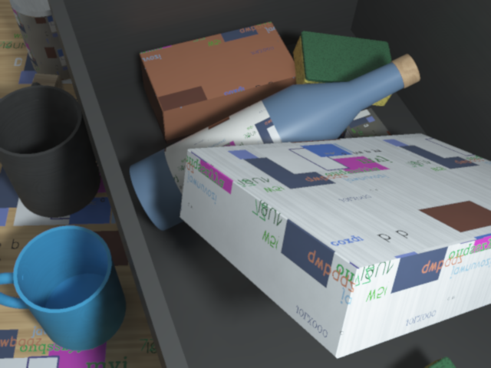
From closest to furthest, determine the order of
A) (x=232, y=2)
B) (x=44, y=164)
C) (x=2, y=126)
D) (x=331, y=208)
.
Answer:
(x=331, y=208) < (x=44, y=164) < (x=2, y=126) < (x=232, y=2)

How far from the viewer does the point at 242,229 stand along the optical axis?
39.3 centimetres

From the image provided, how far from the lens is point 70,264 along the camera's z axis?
1.853 feet

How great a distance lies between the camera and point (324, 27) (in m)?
0.79

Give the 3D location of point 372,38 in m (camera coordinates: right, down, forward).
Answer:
(0.169, -0.194, 0.765)

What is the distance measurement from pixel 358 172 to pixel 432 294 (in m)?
0.12

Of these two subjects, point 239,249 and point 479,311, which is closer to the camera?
point 239,249

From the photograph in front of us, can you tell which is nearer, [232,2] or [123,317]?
[123,317]

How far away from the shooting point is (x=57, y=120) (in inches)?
24.69

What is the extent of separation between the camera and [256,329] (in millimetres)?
563

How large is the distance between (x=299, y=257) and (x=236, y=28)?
1.499 feet

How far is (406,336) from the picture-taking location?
564mm

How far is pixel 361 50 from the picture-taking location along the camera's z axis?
2.170 feet

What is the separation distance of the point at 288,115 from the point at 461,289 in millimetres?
243

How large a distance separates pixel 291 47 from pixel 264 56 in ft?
0.39

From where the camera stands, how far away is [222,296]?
1.904ft

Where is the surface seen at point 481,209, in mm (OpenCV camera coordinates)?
(170, 19, 415)

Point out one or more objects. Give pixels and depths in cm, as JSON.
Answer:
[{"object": "mug", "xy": [57, 169], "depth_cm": 56.2}]
